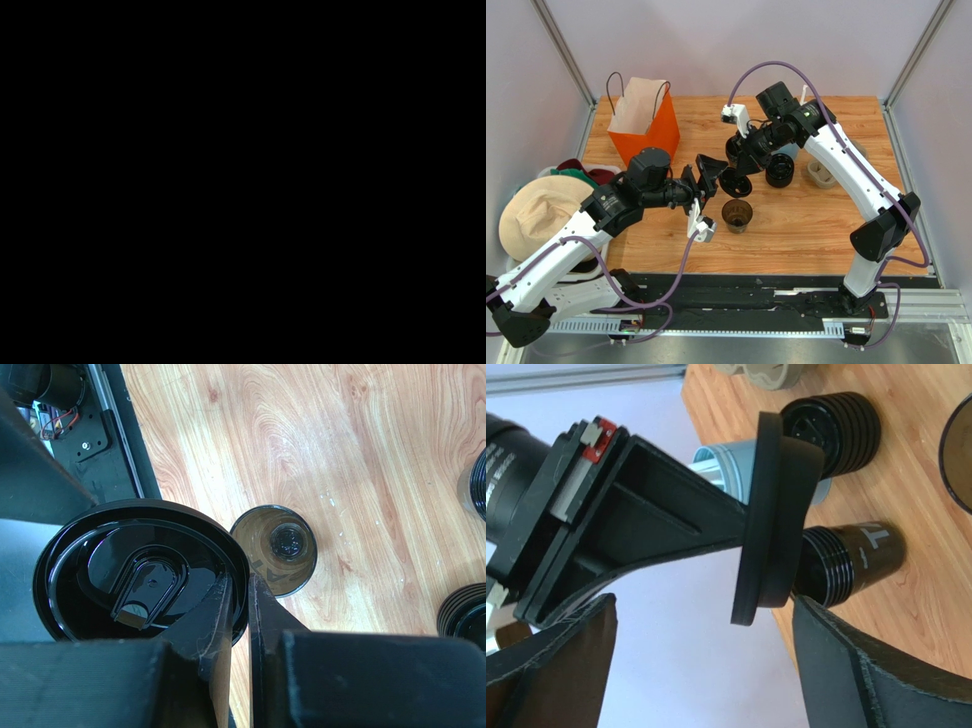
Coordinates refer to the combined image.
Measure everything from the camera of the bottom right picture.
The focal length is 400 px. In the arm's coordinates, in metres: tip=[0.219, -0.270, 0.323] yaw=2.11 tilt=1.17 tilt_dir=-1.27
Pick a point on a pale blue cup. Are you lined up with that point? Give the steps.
Pale blue cup: at (728, 471)
Going straight down, the gripper lands at: (755, 595)
Offset right in the image ~ -0.293 m
Offset up in the image ~ -0.102 m (measured parallel to the ground, though from here the point appears above the landing spot)
Image right, in the arm's axes = (cos(yaw), sin(yaw)) = (cos(2.11), sin(2.11)) = (-0.513, 0.858)
Image up, in the arm's axes = (-sin(yaw), cos(yaw)) = (-0.858, -0.513)
Move = offset right * image right + offset up * image up = -0.293 * (-0.513, 0.858) + (-0.102) * (-0.858, -0.513) = (0.238, -0.199) m
New position = tip + move = (0.219, -0.270) + (0.238, -0.199) = (0.457, -0.469) m
Length of the move = sqrt(0.238**2 + (-0.199)**2) = 0.310 m
Lined up (within 0.02 m)? 0.310 >= 0.02, so no
